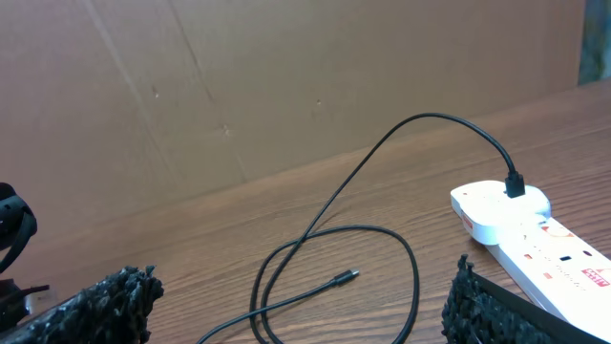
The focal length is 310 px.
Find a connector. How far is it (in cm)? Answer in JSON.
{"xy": [514, 181], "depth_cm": 27.6}
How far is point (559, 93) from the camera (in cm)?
57.0
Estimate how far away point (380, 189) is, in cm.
47.2
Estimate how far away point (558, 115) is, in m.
0.503
